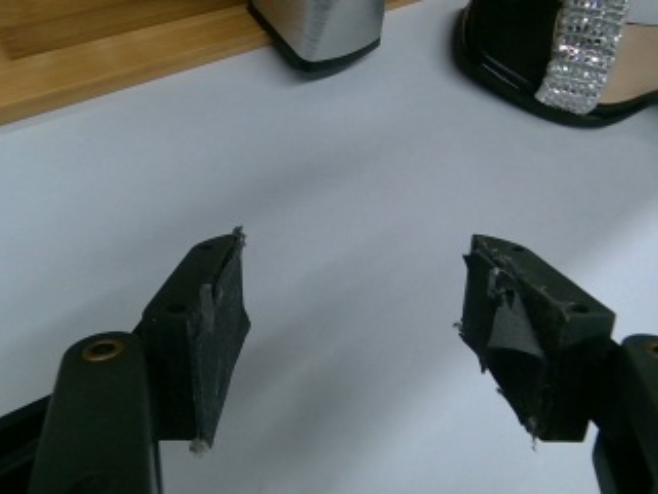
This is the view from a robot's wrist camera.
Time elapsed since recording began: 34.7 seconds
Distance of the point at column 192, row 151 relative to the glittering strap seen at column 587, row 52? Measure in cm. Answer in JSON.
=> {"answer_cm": 20.1}
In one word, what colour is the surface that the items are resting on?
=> White
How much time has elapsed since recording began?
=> 34.7 seconds have elapsed since recording began.
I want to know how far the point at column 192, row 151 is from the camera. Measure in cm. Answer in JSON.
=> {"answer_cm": 19.0}
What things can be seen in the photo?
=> A black sandal, a silver object with a black base, a wooden item and two black gripper fingers are in view.
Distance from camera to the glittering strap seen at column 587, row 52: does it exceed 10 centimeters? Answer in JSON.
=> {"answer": true}
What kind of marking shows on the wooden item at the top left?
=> Natural wood grain lines
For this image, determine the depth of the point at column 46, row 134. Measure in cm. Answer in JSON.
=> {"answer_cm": 17.6}
